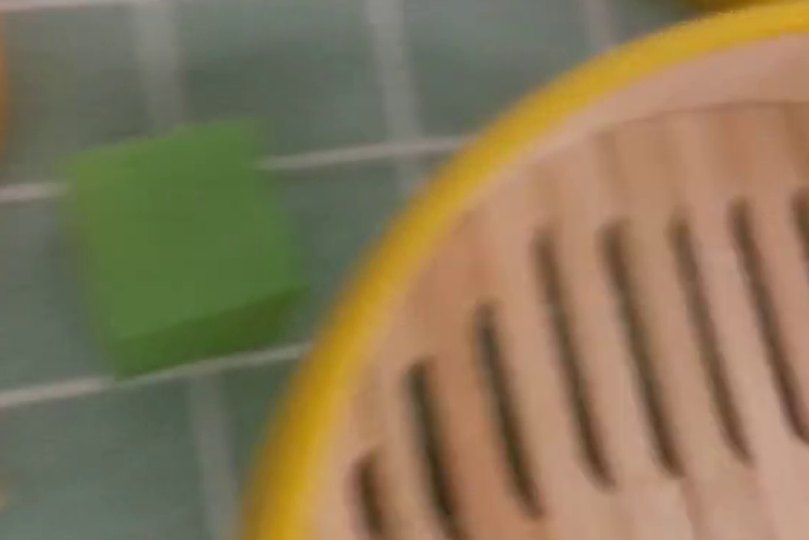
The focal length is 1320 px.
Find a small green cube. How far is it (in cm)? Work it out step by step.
Pixel: (183, 242)
Endpoints: (161, 136), (211, 357)
Size in the image = √((211 − 161)² + (357 − 136)²) = 227 px
Physical size ≈ 4.2 cm
Depth = focal length × physical size / size in the image = 1320 × 4.2 / 227 = 24.4 cm
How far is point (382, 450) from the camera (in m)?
0.229
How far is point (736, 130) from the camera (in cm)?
27.0
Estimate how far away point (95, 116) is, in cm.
27.0
